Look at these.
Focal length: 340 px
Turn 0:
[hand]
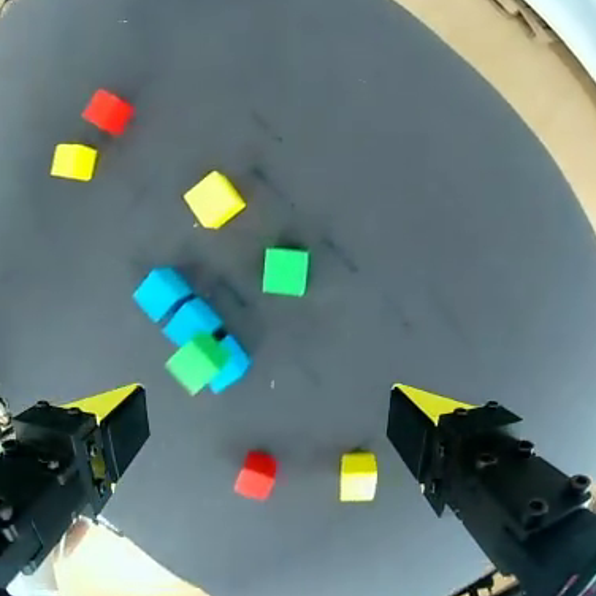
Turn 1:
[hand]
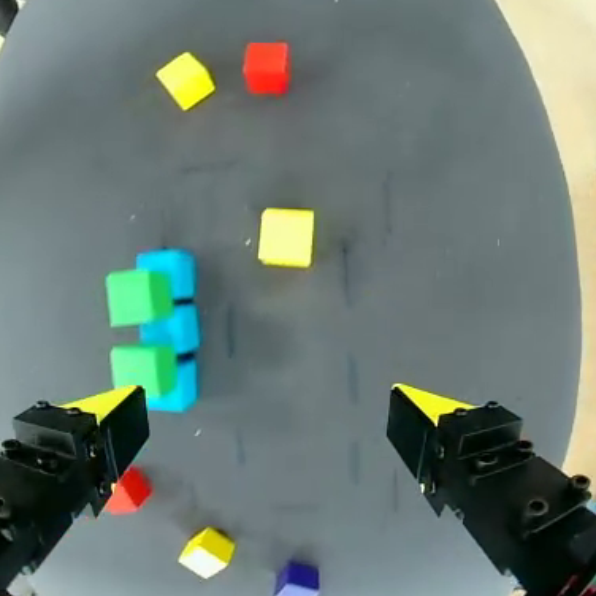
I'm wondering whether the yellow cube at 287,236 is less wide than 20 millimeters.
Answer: No.
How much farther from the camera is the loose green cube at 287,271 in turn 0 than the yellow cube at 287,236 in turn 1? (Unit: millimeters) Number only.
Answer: 36
